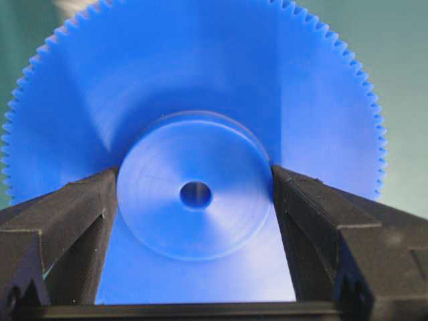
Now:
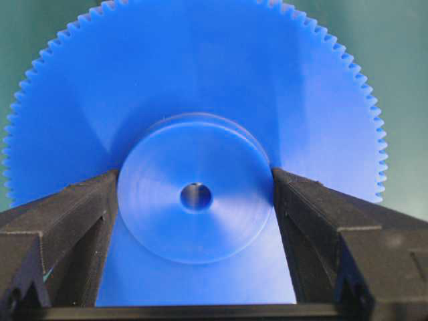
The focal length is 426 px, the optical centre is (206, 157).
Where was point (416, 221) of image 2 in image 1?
on the gripper
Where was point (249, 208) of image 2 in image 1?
moved
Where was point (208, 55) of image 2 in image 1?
out of view
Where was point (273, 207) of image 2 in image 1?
moved
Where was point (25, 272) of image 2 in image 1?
on the gripper
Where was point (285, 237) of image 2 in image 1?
on the gripper
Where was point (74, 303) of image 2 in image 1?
on the gripper
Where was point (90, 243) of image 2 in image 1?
on the gripper
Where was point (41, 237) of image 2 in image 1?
on the gripper
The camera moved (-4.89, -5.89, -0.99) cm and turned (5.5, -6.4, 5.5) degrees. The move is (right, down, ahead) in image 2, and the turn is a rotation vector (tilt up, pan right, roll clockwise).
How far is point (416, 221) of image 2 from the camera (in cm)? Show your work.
Match in image 1: it moves with the camera, so can't triangulate
Depth by eye ≈ 10.3 cm
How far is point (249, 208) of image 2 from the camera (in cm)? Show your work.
Match in image 1: it moved, so can't triangulate
Depth by eye ≈ 15.8 cm
